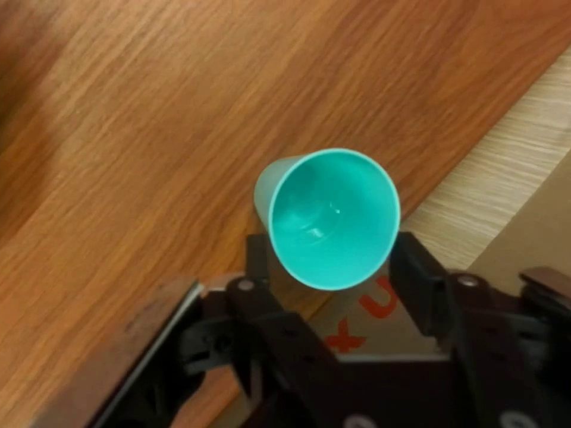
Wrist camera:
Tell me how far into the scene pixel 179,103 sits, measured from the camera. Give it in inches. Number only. 8.0
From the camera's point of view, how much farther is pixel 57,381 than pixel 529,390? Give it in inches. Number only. 5.3
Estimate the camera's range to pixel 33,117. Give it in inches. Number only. 7.5
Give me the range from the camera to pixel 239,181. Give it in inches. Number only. 8.4
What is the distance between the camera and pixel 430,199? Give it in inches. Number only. 9.3
